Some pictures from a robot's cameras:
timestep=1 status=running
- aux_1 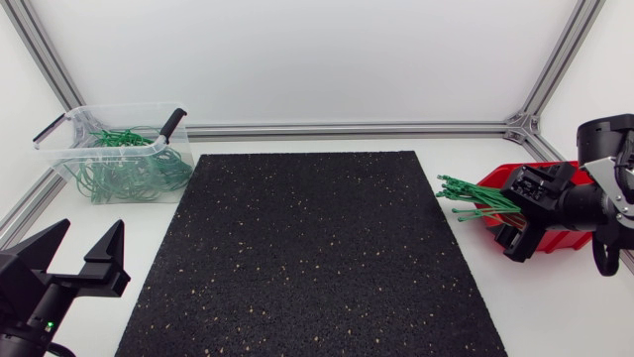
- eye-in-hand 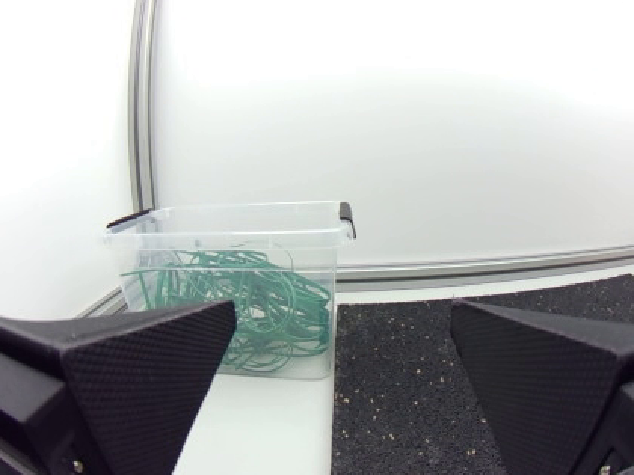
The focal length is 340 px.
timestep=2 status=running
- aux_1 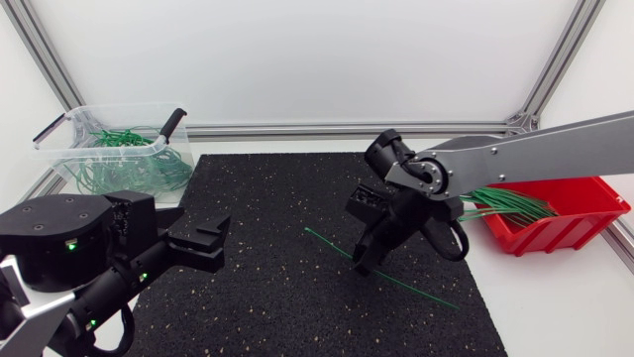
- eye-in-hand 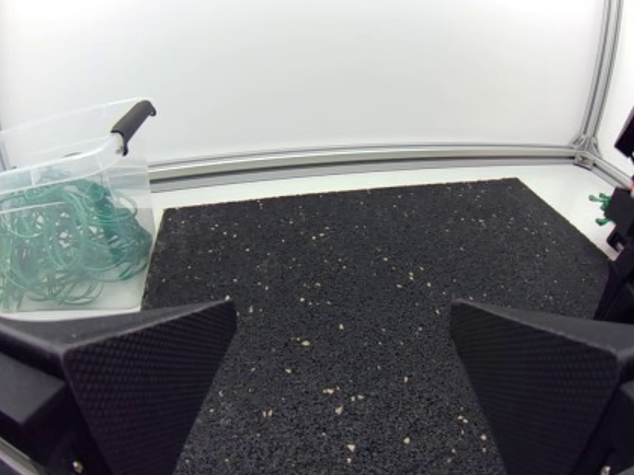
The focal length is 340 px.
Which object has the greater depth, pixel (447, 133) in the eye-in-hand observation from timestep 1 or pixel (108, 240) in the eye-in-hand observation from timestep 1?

pixel (447, 133) in the eye-in-hand observation from timestep 1

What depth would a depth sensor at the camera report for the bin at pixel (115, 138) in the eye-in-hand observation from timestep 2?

23.1 centimetres

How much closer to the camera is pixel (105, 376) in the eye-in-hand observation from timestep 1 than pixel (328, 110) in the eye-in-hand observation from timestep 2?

49.7 centimetres

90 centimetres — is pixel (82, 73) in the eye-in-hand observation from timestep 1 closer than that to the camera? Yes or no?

yes

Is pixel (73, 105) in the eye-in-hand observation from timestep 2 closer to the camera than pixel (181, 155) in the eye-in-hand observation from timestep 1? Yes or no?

yes

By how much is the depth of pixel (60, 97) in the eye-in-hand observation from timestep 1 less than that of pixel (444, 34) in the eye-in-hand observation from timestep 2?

12.8 centimetres

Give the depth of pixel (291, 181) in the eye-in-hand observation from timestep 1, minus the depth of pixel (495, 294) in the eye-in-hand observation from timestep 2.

29.2 centimetres

